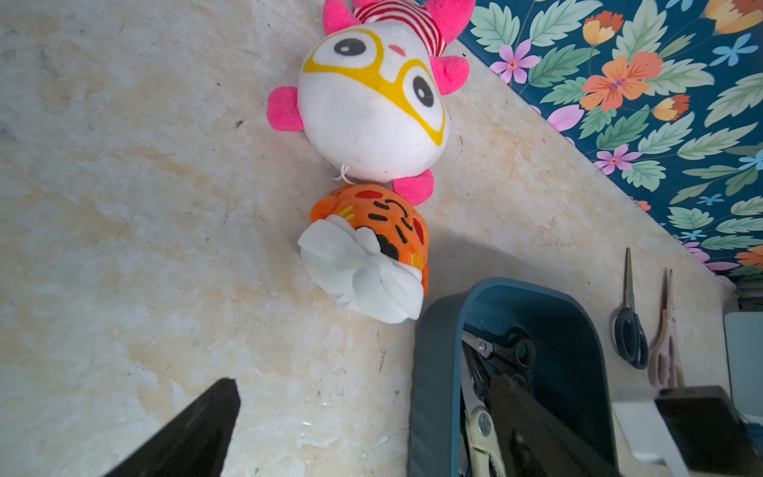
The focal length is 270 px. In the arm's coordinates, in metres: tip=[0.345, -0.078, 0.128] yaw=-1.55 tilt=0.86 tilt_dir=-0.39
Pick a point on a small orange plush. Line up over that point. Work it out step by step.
Small orange plush: at (369, 206)
Where the gripper would land: (303, 359)
Gap right in the image ≈ 0.027 m
Gap up in the image ≈ 0.095 m
Image right, in the arm's axes = (cos(yaw), sin(yaw)) = (cos(-1.55), sin(-1.55)) = (0.021, -1.000)
Image up, in the arm's axes = (-sin(yaw), cos(yaw)) = (1.000, 0.021)
Move = gap right · image right + gap up · image up = 0.027 · (0.021, -1.000) + 0.095 · (1.000, 0.021) = (0.096, -0.025) m
New position = tip + move = (0.345, -0.078) + (0.096, -0.025) = (0.441, -0.103) m
Length of the move = √(0.096² + (-0.025)²) = 0.099 m
Already lined up (within 0.02 m)? 0.099 ≥ 0.02, so no
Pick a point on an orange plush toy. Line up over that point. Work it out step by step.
Orange plush toy: at (364, 244)
Where the gripper would land: (303, 359)
Gap right in the image ≈ 0.018 m
Gap up in the image ≈ 0.066 m
Image right, in the arm's axes = (cos(yaw), sin(yaw)) = (cos(-1.55), sin(-1.55)) = (0.021, -1.000)
Image up, in the arm's axes = (-sin(yaw), cos(yaw)) = (1.000, 0.021)
Move = gap right · image right + gap up · image up = 0.018 · (0.021, -1.000) + 0.066 · (1.000, 0.021) = (0.066, -0.017) m
New position = tip + move = (0.345, -0.078) + (0.066, -0.017) = (0.411, -0.095) m
Length of the move = √(0.066² + (-0.017)²) = 0.068 m
Already lined up (within 0.02 m)? 0.068 ≥ 0.02, so no
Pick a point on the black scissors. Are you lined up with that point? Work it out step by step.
Black scissors: at (632, 342)
Where the gripper would land: (303, 359)
Gap right in the image ≈ 0.432 m
Gap up in the image ≈ 0.004 m
Image right, in the arm's axes = (cos(yaw), sin(yaw)) = (cos(-1.55), sin(-1.55)) = (0.021, -1.000)
Image up, in the arm's axes = (-sin(yaw), cos(yaw)) = (1.000, 0.021)
Move = gap right · image right + gap up · image up = 0.432 · (0.021, -1.000) + 0.004 · (1.000, 0.021) = (0.013, -0.432) m
New position = tip + move = (0.345, -0.078) + (0.013, -0.432) = (0.358, -0.510) m
Length of the move = √(0.013² + (-0.432)²) = 0.432 m
Lined up (within 0.02 m)? 0.432 ≥ 0.02, so no
